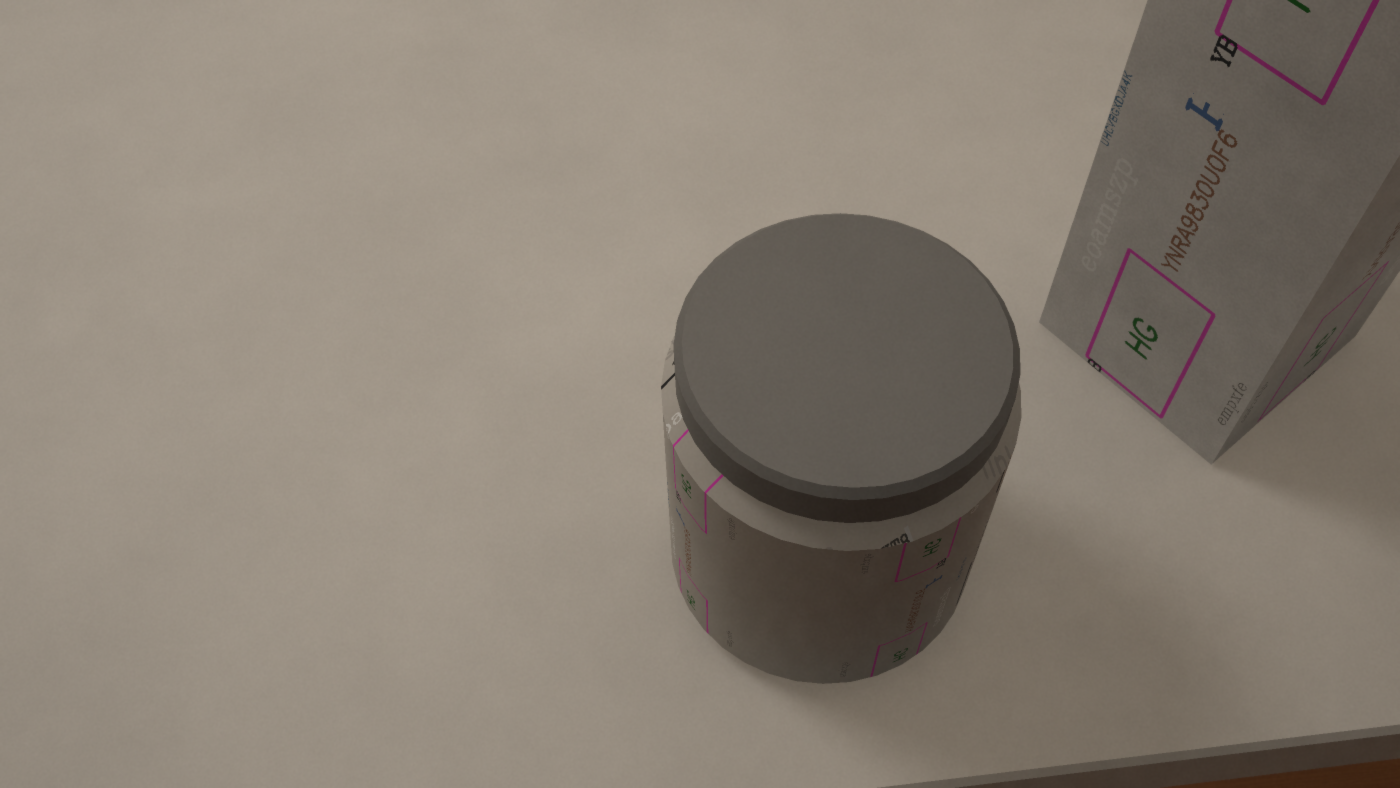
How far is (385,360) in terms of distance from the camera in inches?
17.91

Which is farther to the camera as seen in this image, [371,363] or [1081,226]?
[371,363]

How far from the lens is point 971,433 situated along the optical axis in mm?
310

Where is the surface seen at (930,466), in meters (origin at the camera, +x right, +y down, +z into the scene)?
(0.051, 0.016, 0.305)

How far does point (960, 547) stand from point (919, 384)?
48 mm

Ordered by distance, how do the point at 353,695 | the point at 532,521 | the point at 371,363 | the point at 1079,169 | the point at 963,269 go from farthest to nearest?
the point at 1079,169, the point at 371,363, the point at 532,521, the point at 353,695, the point at 963,269

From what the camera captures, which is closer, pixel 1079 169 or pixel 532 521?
pixel 532 521

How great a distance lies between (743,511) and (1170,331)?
6.39 inches

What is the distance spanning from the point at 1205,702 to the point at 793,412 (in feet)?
0.54

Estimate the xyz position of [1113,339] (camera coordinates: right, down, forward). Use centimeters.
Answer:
(12.9, -1.7, 43.3)

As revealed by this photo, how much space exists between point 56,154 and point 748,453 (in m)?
0.33

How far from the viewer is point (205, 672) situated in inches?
15.65

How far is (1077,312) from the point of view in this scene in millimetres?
439

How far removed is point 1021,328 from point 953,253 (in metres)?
0.13

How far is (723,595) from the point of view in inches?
14.30

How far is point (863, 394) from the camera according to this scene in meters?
0.32

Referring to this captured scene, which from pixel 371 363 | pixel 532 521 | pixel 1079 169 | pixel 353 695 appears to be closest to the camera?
pixel 353 695

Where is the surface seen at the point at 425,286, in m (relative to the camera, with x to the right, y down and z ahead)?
(-0.093, -0.036, 0.471)

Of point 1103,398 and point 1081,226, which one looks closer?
point 1081,226

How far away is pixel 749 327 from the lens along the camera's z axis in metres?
0.33

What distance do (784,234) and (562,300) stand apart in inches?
5.64

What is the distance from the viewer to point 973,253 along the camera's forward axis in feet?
1.56

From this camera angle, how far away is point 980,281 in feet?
1.09
